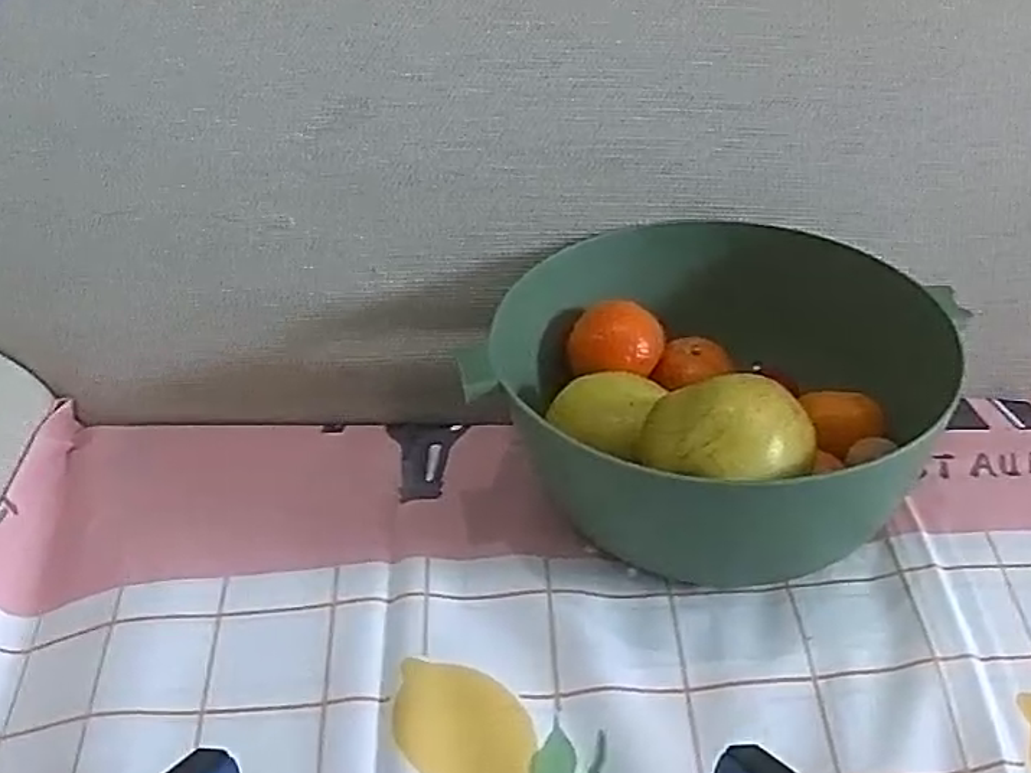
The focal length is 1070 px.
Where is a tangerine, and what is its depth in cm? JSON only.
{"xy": [617, 332], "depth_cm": 47.3}
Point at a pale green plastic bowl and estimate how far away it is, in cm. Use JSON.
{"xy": [826, 313], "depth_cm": 49.1}
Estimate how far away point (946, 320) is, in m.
0.424
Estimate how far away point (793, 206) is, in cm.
49.6
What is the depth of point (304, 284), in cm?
51.9
